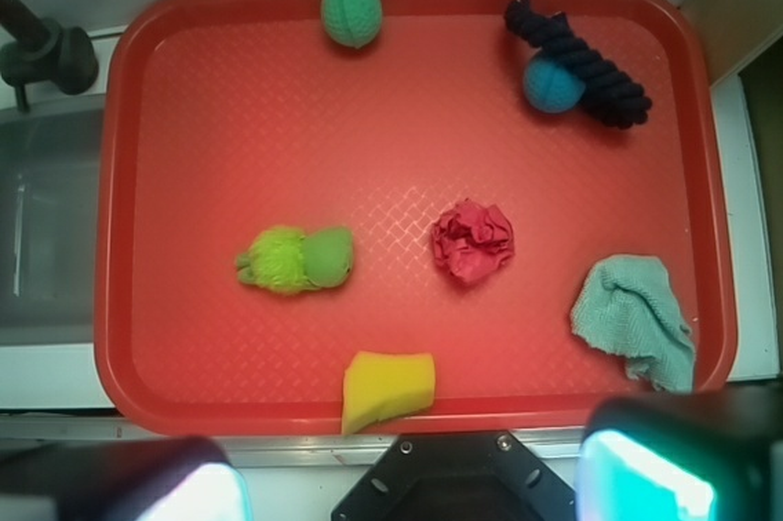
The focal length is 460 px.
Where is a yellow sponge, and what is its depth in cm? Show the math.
Position in the image: (388, 387)
Edges: (343, 393), (434, 393)
Span in the image = 434 − 343 = 91 px
True span ≈ 5.5 cm
Depth = focal length × true span ÷ span in the image = 460 × 5.5 ÷ 91 = 27.8 cm
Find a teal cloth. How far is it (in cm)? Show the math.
Position in the image: (636, 320)
Edges: (633, 255), (633, 379)
Span in the image = 379 − 255 = 124 px
True span ≈ 8.0 cm
Depth = focal length × true span ÷ span in the image = 460 × 8.0 ÷ 124 = 29.7 cm
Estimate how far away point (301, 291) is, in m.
0.30
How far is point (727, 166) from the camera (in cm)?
31.8
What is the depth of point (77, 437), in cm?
29.0
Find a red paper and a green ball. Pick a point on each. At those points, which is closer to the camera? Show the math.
Red paper: pixel (473, 240), depth ≈ 26.2 cm
Green ball: pixel (352, 13), depth ≈ 29.0 cm
Compare the depths: 26.2 < 29.0
Answer: red paper
